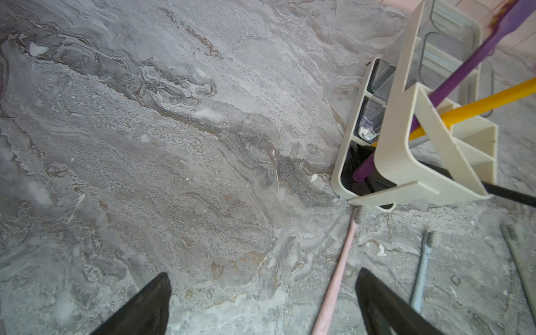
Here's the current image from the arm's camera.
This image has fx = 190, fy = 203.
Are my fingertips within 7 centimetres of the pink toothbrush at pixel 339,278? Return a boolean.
False
